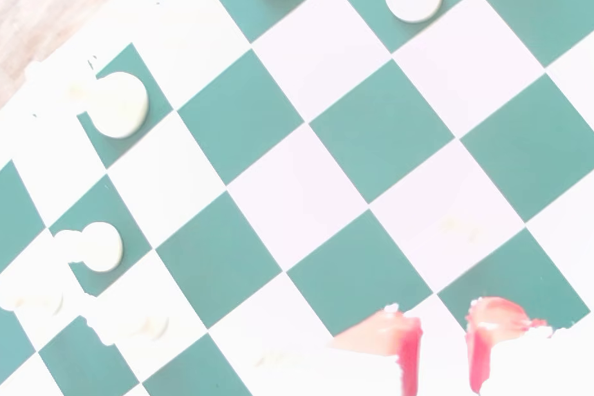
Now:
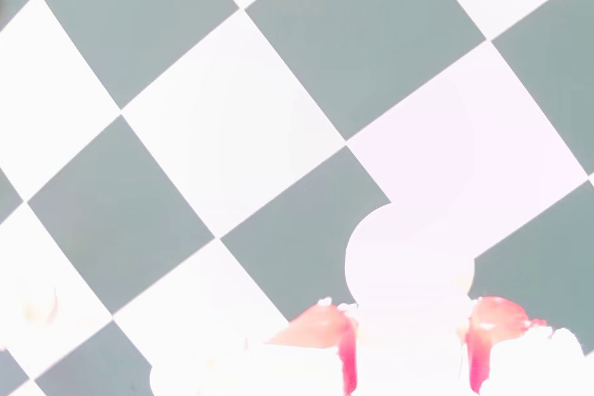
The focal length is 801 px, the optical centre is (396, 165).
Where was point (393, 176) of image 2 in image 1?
[401, 228]
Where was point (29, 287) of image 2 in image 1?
[150, 305]
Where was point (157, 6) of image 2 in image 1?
[254, 122]
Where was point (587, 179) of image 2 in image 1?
[524, 226]
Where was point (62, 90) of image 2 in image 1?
[188, 174]
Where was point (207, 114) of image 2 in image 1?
[283, 190]
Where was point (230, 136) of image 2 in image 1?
[297, 203]
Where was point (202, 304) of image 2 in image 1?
[272, 318]
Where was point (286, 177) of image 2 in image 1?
[331, 230]
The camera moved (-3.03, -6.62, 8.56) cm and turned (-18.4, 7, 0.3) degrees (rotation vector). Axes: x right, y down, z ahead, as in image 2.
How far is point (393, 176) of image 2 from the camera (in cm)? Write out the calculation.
In image 1: (401, 228)
Lens distortion: small
With the camera's turn undone = (401, 228) rotated by (18.4, -7, -0.3) degrees = (300, -34)
Disparity in y = -34 - 176 = -210 px
Pixels from centre = -34 - 165 = -199 px
Depth = (focal length * move down - pixels from centre * move ahead) / disparity = (801 * (-6.62) - (-199) * 8.56) / (-210) = (-5302.62 - (-1703.44)) / (-210) = -3599.18 / (-210) = 17.1 cm
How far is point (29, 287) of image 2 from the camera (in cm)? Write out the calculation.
In image 1: (150, 305)
Lens distortion: too large to triangulate
Estimated depth ≈ 17.7 cm
